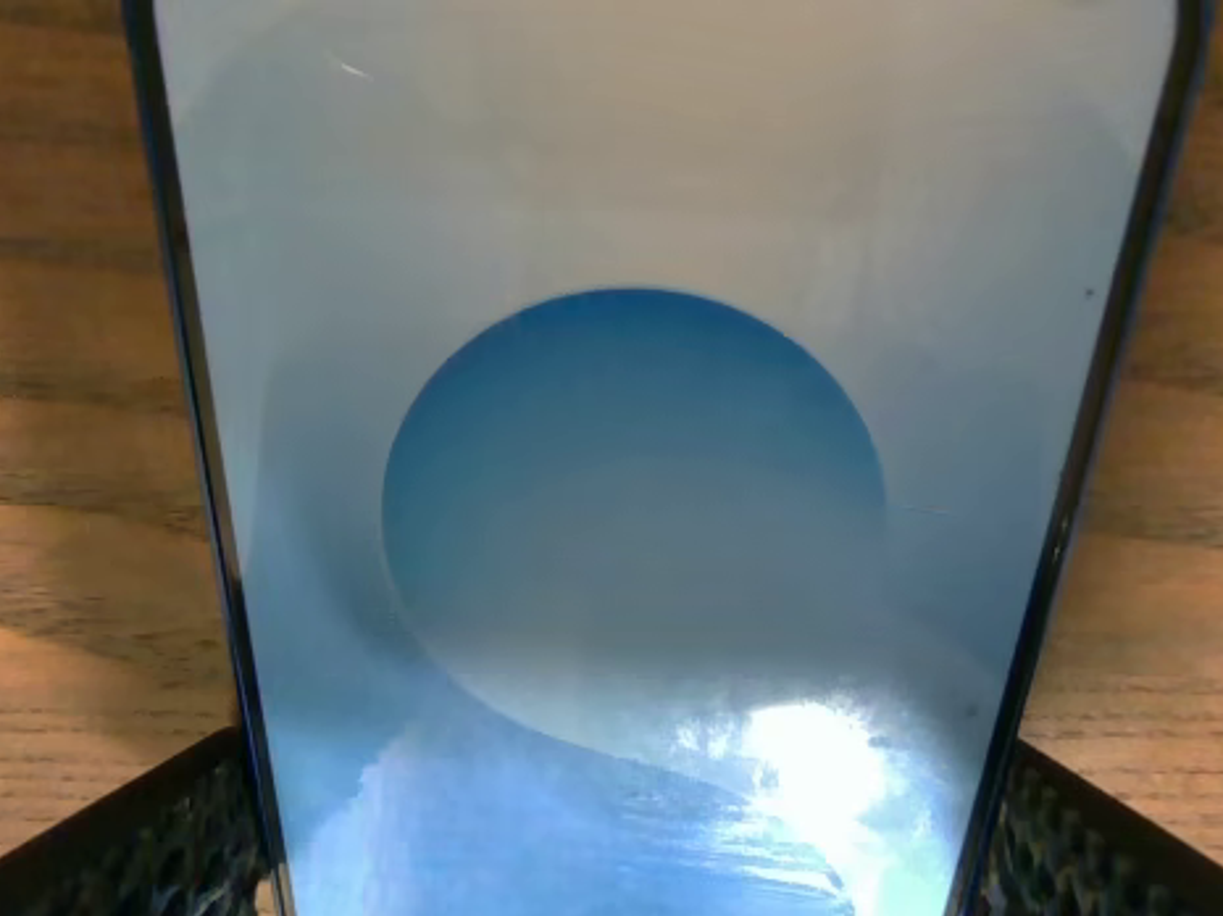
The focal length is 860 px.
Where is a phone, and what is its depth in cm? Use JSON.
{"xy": [653, 275], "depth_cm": 6.6}
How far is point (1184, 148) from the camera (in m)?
0.070
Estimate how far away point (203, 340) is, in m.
0.068
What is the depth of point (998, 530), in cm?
7.4
